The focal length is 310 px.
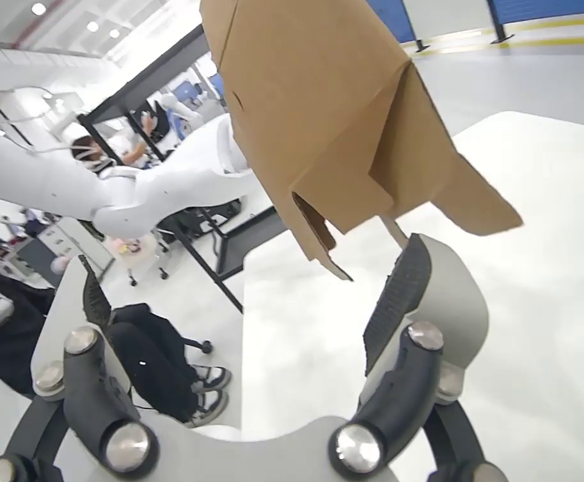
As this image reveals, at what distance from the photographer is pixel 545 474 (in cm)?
22.5

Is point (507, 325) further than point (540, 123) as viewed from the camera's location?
No

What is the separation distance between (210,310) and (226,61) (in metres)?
1.50

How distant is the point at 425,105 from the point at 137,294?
2336 mm

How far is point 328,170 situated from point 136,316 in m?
1.00

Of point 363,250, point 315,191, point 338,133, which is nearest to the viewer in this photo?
point 338,133

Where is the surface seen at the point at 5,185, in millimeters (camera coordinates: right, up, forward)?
(-405, 76, 383)

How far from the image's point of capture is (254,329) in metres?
0.49

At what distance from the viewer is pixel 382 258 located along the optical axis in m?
0.47

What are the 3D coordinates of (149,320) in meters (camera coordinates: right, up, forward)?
(-0.465, -0.267, 0.985)

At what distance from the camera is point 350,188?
0.15m

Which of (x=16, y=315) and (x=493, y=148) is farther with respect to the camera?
(x=16, y=315)

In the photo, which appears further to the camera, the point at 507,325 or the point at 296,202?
the point at 507,325

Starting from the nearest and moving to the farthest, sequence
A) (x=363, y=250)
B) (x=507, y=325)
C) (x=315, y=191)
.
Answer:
(x=315, y=191), (x=507, y=325), (x=363, y=250)

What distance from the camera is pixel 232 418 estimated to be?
1004 mm

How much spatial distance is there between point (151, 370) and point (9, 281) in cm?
58.4

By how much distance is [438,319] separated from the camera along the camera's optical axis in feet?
0.27

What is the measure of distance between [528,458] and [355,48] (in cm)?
29.9

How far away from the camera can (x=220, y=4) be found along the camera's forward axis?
0.495 feet

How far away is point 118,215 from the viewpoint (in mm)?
472

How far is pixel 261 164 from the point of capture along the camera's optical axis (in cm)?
19.8

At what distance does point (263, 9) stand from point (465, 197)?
0.12 m

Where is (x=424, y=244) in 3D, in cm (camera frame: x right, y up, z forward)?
(3.9, -0.2, 9.6)
